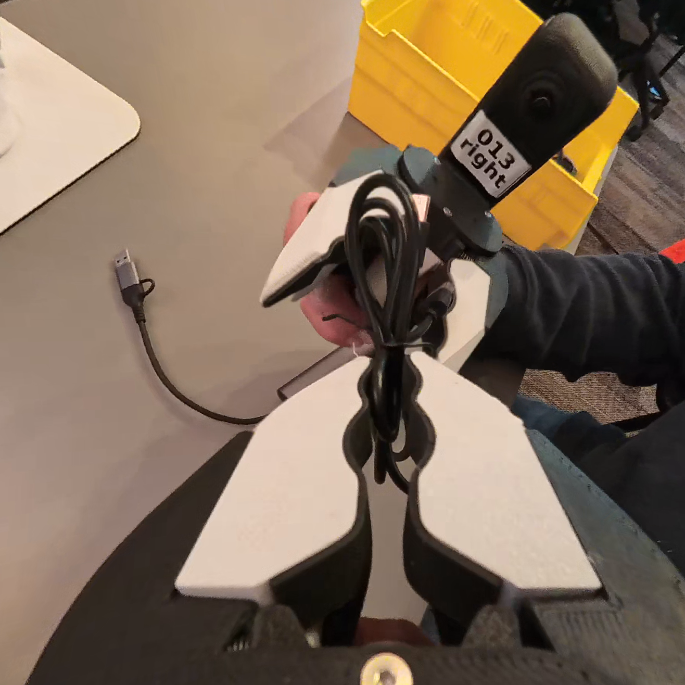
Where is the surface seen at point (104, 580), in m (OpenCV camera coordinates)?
(-0.036, 0.037, 0.065)

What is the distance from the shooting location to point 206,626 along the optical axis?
0.185 feet

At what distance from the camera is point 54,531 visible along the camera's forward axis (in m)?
0.263

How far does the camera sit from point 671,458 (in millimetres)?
272

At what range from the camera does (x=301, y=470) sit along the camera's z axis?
0.082 m

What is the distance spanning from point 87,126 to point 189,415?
10.31 inches

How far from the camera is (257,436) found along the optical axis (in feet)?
0.306

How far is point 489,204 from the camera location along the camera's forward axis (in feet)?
0.824

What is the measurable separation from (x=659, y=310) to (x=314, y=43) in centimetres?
47.9

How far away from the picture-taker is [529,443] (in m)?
0.084

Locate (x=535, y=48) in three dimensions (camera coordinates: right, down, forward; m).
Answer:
(0.084, -0.123, 0.187)

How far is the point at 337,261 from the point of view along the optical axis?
0.175 metres
